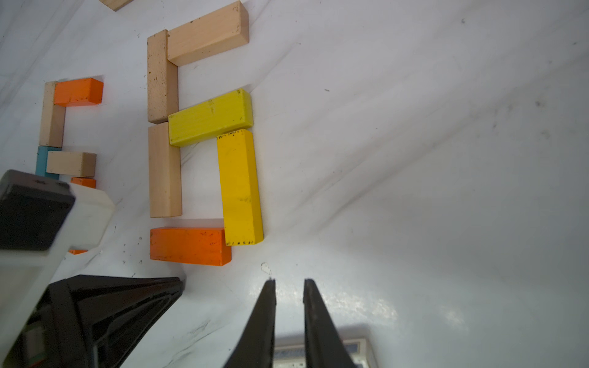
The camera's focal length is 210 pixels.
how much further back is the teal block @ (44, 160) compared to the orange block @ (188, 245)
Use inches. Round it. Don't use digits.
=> Four inches.
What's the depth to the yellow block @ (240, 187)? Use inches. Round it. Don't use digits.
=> Seven inches.
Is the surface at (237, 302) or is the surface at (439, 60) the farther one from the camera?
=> The surface at (237, 302).
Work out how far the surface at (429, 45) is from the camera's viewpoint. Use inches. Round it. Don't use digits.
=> Five inches.
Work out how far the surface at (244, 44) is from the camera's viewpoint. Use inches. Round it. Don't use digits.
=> Eight inches.
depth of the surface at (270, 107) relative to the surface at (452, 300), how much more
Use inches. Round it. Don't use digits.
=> Two inches.
